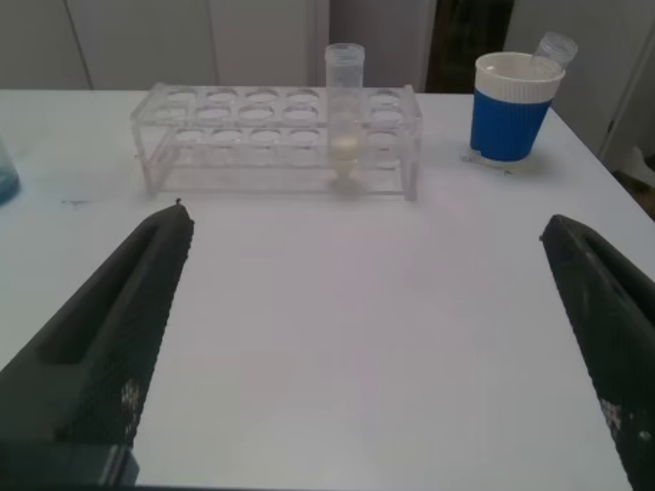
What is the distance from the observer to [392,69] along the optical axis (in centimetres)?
123.2

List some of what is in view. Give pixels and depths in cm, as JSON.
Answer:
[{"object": "rack", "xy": [247, 134], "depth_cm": 39.2}]

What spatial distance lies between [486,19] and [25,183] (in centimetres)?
262.9

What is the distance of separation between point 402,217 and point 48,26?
1361 millimetres

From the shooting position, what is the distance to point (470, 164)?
1.517ft

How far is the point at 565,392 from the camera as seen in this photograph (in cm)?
26.5

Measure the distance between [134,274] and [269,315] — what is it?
21.9 centimetres

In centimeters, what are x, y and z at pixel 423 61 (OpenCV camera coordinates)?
(24.6, -47.4, 119.6)

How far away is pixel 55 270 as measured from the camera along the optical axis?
341mm

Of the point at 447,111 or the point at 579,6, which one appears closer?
the point at 447,111

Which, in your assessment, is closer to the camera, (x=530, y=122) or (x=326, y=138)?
(x=326, y=138)

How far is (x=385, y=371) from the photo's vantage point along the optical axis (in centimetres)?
27.6

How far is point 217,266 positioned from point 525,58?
34.7 cm

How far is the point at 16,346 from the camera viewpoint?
0.289 m

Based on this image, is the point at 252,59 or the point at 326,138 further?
the point at 252,59

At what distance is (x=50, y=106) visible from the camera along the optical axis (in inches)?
22.43

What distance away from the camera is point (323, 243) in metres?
0.366

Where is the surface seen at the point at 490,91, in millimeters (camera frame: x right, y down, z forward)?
(146, -138, 416)
